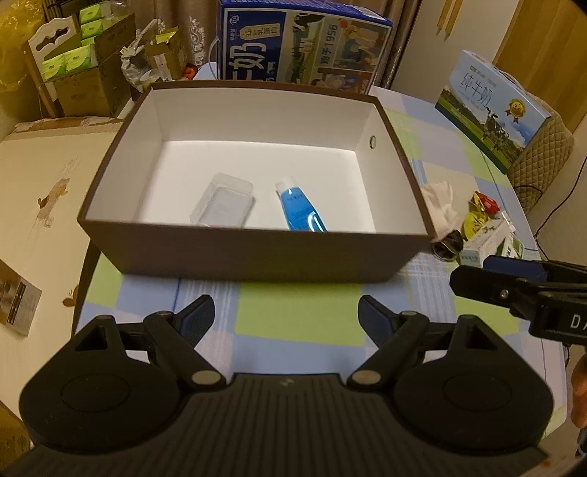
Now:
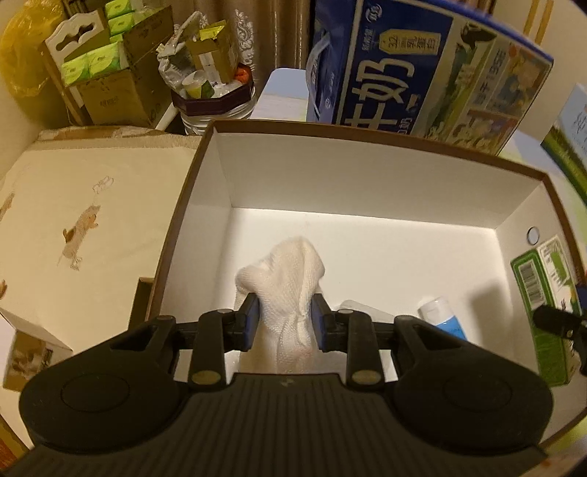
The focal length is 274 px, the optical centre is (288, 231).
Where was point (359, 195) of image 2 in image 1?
[236, 124]
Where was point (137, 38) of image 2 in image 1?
[105, 42]
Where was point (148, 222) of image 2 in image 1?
hidden
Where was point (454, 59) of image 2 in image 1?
[293, 36]
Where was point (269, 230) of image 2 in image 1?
[183, 151]
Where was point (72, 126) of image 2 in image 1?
[45, 118]
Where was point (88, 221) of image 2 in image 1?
[59, 190]
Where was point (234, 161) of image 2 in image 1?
[162, 106]
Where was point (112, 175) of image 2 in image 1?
[80, 154]
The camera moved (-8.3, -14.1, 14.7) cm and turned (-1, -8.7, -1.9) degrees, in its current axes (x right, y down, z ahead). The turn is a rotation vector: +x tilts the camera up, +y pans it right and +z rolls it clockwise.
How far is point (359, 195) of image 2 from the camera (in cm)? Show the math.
Same point in image 1: (236, 124)
Lens distortion: too large to triangulate
Estimated depth ≈ 25.5 cm
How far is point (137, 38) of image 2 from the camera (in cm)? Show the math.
Same point in image 1: (105, 42)
Lens distortion: too large to triangulate
Estimated depth ≈ 60.6 cm
